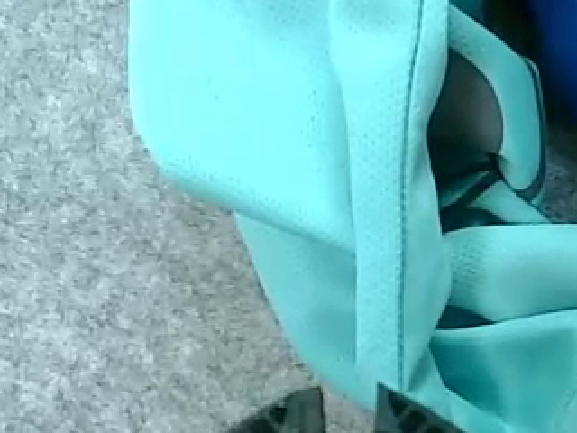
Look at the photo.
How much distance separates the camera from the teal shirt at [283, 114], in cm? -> Estimated at 16.4 cm.
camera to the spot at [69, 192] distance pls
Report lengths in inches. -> Around 9.6 in.
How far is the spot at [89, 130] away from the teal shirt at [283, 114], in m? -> Close to 0.097 m.
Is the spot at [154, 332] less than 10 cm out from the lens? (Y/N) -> N
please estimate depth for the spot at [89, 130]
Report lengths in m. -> Around 0.244 m.
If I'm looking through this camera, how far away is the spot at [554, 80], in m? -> Depth: 0.196 m.
